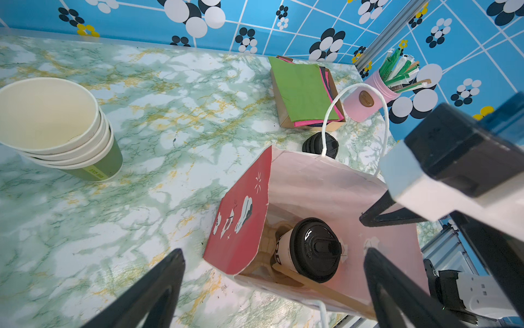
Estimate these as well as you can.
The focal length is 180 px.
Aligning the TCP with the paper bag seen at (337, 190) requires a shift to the right.
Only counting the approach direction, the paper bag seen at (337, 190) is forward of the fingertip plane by 6 inches.
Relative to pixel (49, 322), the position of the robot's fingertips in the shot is higher.
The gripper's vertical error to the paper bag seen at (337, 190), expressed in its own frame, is 3 inches down.
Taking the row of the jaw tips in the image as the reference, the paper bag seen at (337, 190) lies above it.
